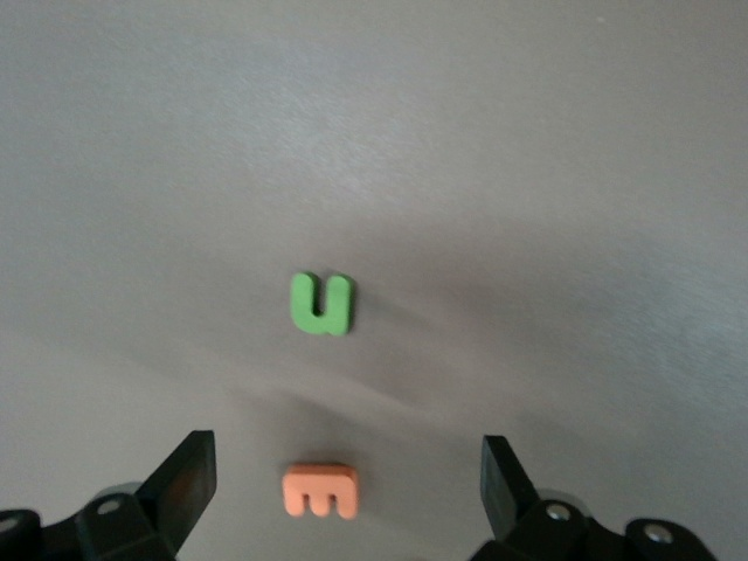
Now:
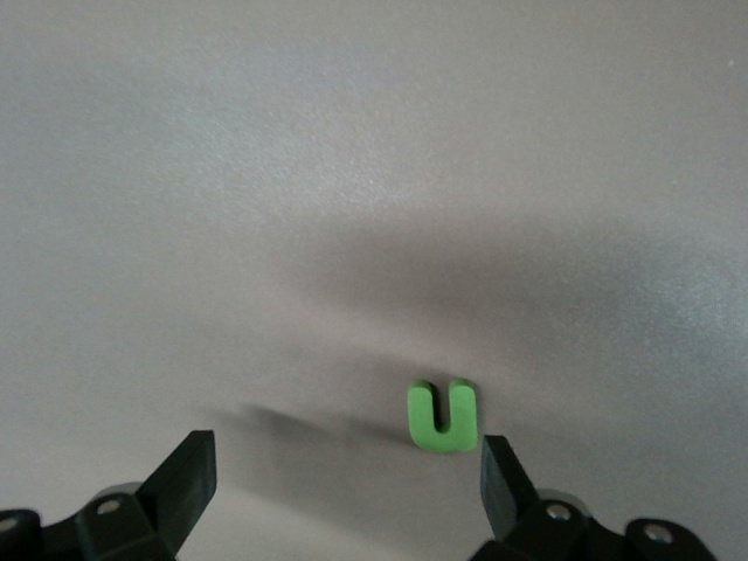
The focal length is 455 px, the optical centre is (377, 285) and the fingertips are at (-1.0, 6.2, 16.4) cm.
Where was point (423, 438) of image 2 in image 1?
[301, 320]
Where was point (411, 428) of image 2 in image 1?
[292, 309]
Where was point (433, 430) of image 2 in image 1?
[310, 314]
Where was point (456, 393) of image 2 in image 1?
[334, 284]
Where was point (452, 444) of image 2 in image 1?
[326, 328]
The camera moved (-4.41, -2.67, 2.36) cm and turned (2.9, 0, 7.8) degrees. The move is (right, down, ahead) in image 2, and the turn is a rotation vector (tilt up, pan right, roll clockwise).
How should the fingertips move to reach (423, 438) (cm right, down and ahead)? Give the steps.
Match in image 1: (301, 320)
Lens distortion: small
Without the rotation = (301, 320) rotated by (-2.9, 0, -7.8) degrees = (308, 353)
Shift in x = 308 - 423 = -115 px
Pixels from centre = 308 - 377 = -69 px
Depth = (focal length × move right - pixels from centre × move ahead) / shift = (455 × (-4.41) - (-69) × 2.36) / (-115) = (-2006.55 - (-162.84)) / (-115) = -1843.71 / (-115) = 16.0 cm
Right of the camera = (x - centre x) × depth / focal length = (423 - 377) × 16.0 / 455 = 1.6 cm
Down from the camera = (y - centre y) × depth / focal length = (438 - 285) × 16.0 / 455 = 5.4 cm
From the fingertips = (right, down, depth) - fingertips = (1.6, 5.4, 16.0) - (-1.0, 6.2, 16.4) = (2.6, -0.8, -0.4) cm
If I closed now, would that point be between the fingertips? maybe
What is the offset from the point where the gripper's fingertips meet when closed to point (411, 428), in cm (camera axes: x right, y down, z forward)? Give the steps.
Match in image 1: (292, 309)
Lens distortion: small
Without the rotation = (292, 309) rotated by (-2.9, 0, -7.8) degrees = (297, 343)
Shift in x = 297 - 411 = -114 px
Pixels from centre = 297 - 377 = -80 px
Depth = (focal length × move right - pixels from centre × move ahead) / shift = (455 × (-4.41) - (-80) × 2.36) / (-114) = (-2006.55 - (-188.8)) / (-114) = -1817.75 / (-114) = 15.9 cm
Right of the camera = (x - centre x) × depth / focal length = (411 - 377) × 15.9 / 455 = 1.2 cm
Down from the camera = (y - centre y) × depth / focal length = (428 - 285) × 15.9 / 455 = 5.0 cm
From the fingertips = (right, down, depth) - fingertips = (1.2, 5.0, 15.9) - (-1.0, 6.2, 16.4) = (2.2, -1.2, -0.5) cm
If I closed now, would that point be between the fingertips? maybe
